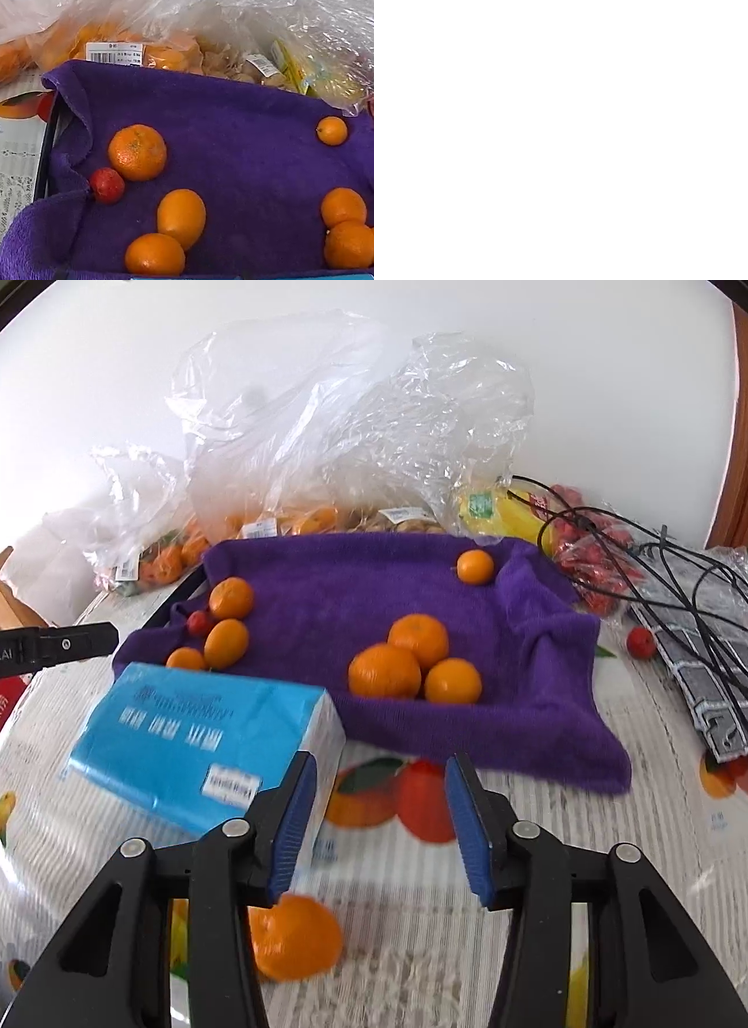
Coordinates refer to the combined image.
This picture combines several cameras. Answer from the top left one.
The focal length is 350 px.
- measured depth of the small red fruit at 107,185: 23.3 centimetres
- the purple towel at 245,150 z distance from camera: 31.2 centimetres
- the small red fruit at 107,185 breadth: 2.3 centimetres
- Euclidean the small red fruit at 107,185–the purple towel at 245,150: 14.5 centimetres
